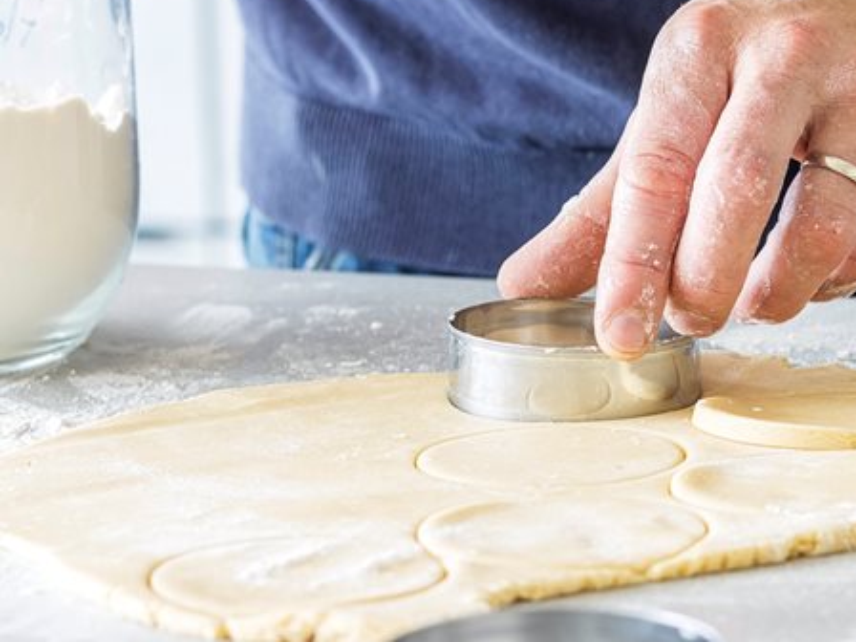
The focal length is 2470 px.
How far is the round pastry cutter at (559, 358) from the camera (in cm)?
78.7
